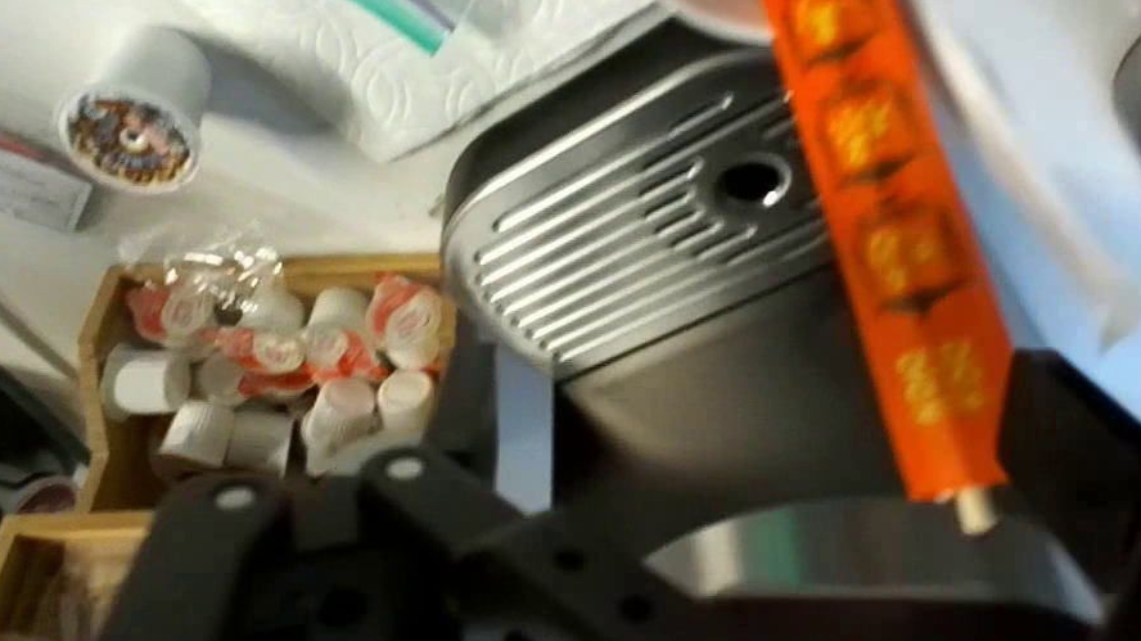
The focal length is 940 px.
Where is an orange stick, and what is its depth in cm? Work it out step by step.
Location: (902, 234)
Edges: (808, 161), (932, 124)
Size in the image = √((932 - 808)² + (161 - 124)²) = 129 px
Actual size ≈ 2.6 cm
Depth = focal length × actual size / size in the image = 940 × 2.6 / 129 = 18.9 cm
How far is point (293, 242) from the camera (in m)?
0.443
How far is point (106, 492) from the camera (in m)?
0.430
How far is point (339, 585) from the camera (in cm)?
11.3
